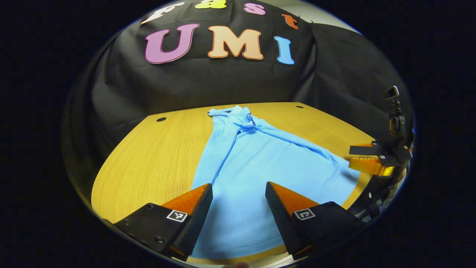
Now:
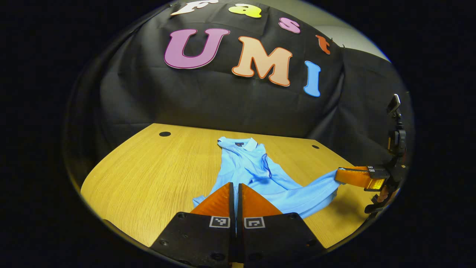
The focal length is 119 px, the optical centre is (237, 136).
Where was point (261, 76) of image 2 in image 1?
[235, 54]
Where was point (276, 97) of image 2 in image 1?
[252, 70]
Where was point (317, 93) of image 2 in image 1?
[292, 62]
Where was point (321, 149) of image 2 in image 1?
[307, 109]
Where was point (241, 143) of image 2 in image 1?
[229, 111]
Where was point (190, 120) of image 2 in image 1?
[181, 104]
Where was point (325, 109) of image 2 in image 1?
[304, 74]
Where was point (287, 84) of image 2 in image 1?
[260, 57]
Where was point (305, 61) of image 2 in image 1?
[275, 37]
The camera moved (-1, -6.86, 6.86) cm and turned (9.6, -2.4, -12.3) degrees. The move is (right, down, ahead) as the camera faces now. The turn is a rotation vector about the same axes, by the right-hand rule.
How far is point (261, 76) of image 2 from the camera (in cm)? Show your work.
Same point in image 1: (235, 54)
Lens distortion: too large to triangulate
Estimated depth ≈ 51.9 cm
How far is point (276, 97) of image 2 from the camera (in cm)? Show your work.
Same point in image 1: (252, 70)
Lens distortion: too large to triangulate
Estimated depth ≈ 57.5 cm
